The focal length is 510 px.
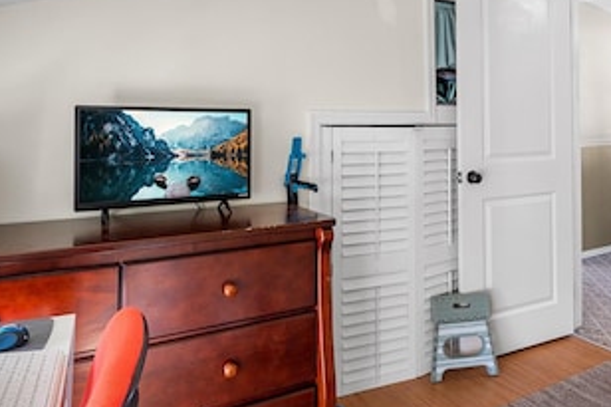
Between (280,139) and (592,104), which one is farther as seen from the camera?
(592,104)

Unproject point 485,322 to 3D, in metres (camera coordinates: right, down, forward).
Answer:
(0.92, 0.59, 2.53)

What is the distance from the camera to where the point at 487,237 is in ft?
8.55

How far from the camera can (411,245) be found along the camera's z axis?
8.30 feet

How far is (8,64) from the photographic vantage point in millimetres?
1976

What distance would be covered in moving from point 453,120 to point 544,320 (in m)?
1.26

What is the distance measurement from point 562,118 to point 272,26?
5.57ft

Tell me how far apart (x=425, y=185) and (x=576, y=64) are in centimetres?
120

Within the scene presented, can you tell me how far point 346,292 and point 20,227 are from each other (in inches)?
50.2

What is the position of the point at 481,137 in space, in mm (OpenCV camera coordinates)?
(922, -341, 2512)

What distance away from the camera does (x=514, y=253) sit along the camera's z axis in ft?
8.79

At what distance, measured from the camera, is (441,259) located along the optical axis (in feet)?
8.60

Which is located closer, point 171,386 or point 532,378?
point 171,386

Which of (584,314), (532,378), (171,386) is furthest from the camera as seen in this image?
(584,314)

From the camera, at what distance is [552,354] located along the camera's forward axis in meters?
2.68

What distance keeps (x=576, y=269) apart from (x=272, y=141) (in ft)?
6.40

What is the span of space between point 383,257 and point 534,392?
94 centimetres

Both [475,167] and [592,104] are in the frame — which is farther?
[592,104]

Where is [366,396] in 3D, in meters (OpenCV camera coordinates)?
(0.31, 0.88, 2.51)

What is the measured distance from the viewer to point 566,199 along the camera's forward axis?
276 centimetres

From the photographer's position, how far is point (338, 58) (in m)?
2.38

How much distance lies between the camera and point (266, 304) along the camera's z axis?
1.76 metres

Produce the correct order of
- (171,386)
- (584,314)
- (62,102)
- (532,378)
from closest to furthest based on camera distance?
1. (171,386)
2. (62,102)
3. (532,378)
4. (584,314)
